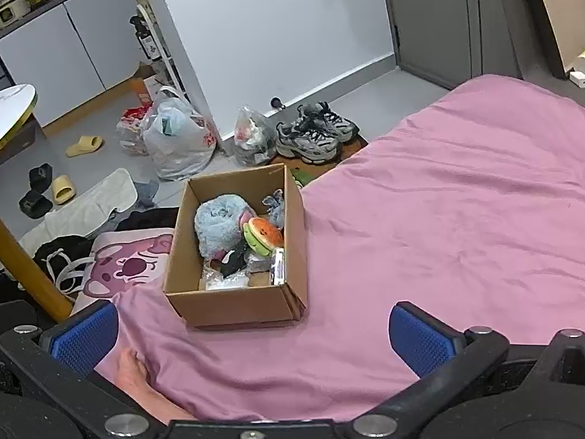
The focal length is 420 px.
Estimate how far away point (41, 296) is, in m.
1.04
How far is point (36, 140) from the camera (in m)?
2.44
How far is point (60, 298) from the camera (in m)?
1.09
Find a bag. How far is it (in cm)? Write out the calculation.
Location: (178, 139)
Edges: (146, 146), (203, 118)
Size in the image = sqrt((203 - 146)^2 + (146 - 118)^2) = 64 px
Real size ≈ 23.4 cm
Distance = focal length * real size / size in the image = 420 * 23.4 / 64 = 153.6 cm
